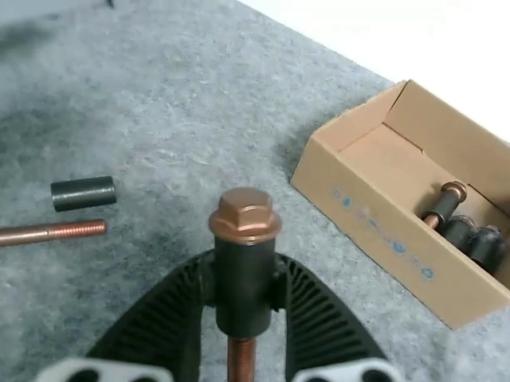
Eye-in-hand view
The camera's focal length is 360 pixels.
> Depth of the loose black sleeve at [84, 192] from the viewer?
It's about 22 cm away.
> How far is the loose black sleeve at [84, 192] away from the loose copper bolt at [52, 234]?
roughly 3 cm
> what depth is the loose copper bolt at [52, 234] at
That's 20 cm.
